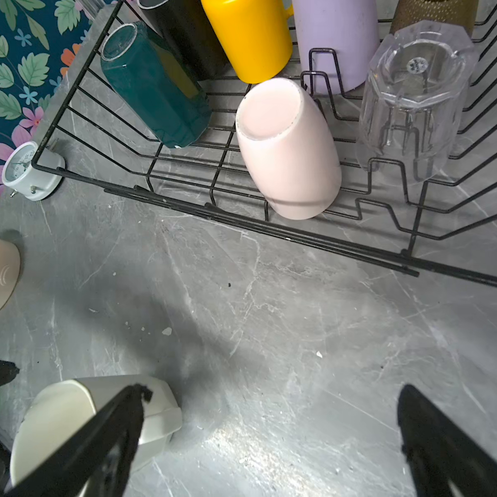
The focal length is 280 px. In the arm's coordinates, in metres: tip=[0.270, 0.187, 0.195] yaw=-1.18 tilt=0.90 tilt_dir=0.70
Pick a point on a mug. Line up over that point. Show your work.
Mug: pixel (288, 149)
Spot straight below the gripper: (335, 372)
Gap right in the picture ≈ -0.003 m
Gap up in the picture ≈ 0.140 m
Picture right, in the arm's axes = (cos(yaw), sin(yaw)) = (cos(-1.18), sin(-1.18)) = (0.381, -0.925)
Picture up, in the arm's axes = (-sin(yaw), cos(yaw)) = (0.925, 0.381)
Move = gap right × picture right + gap up × picture up = -0.003 × (0.381, -0.925) + 0.140 × (0.925, 0.381) = (0.128, 0.056) m
Goal = tip + move = (0.270, 0.187) + (0.128, 0.056) = (0.398, 0.243) m
Distance to move = √(0.128² + 0.056²) = 0.140 m
Already lined up (within 0.02 m)? 0.140 ≥ 0.02, so no
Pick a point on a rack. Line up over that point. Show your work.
Rack: pixel (492, 225)
Spot straight below the gripper: (335, 372)
Gap right in the picture ≈ 0.148 m
Gap up in the picture ≈ 0.113 m
Picture right, in the arm's axes = (cos(yaw), sin(yaw)) = (cos(-1.18), sin(-1.18)) = (0.381, -0.925)
Picture up, in the arm's axes = (-sin(yaw), cos(yaw)) = (0.925, 0.381)
Move = gap right × picture right + gap up × picture up = 0.148 × (0.381, -0.925) + 0.113 × (0.925, 0.381) = (0.161, -0.094) m
Goal = tip + move = (0.270, 0.187) + (0.161, -0.094) = (0.431, 0.093) m
Distance to move = √(0.161² + (-0.094)²) = 0.186 m
Already lined up (within 0.02 m)? 0.186 ≥ 0.02, so no
